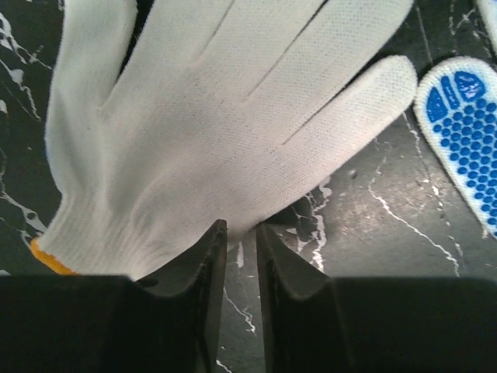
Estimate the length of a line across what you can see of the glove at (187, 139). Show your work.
Actual size ≈ 15.7 cm
Edge pixels: (46, 139), (370, 139)
Apparent size = 370 - 46 = 324 px
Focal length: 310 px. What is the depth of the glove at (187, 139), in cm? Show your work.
Depth = focal length × actual size / apparent size = 310 × 15.7 / 324 = 15.0 cm
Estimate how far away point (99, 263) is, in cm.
17.0
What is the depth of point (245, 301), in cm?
17.6
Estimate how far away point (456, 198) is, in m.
0.136
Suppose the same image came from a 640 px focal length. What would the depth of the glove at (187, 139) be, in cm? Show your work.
Depth = focal length × actual size / apparent size = 640 × 15.7 / 324 = 31.0 cm
